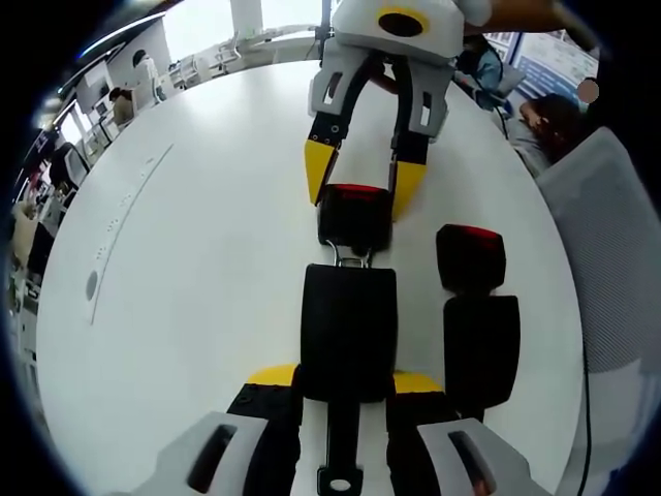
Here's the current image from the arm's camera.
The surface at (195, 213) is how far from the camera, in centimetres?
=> Approximately 17.1 centimetres.
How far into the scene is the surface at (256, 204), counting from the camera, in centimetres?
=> Roughly 17.3 centimetres from the viewpoint.
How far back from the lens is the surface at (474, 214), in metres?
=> Depth: 0.176 metres.
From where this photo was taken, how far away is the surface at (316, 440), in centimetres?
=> Depth: 10.3 centimetres.
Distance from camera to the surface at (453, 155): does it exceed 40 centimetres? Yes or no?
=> no
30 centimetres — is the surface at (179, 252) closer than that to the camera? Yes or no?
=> yes
